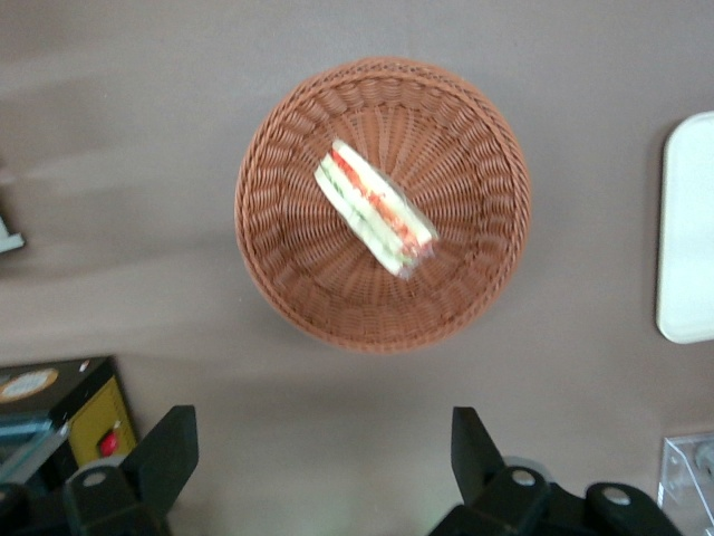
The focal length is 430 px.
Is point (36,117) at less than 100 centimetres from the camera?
yes
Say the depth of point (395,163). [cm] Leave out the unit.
44.6
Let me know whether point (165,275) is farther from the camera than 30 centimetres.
yes
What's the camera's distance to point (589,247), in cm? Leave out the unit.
50.1
